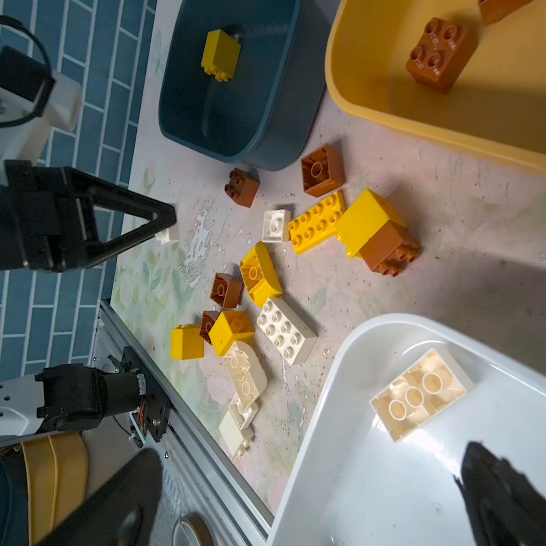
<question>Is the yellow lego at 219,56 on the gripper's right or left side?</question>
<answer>left</answer>
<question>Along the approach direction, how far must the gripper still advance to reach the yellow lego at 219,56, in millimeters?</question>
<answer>406 mm</answer>
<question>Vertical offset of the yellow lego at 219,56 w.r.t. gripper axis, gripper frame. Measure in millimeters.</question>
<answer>155 mm up</answer>
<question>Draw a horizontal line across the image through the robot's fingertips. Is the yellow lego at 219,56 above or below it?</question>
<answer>above</answer>
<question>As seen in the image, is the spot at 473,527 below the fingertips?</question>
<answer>yes</answer>
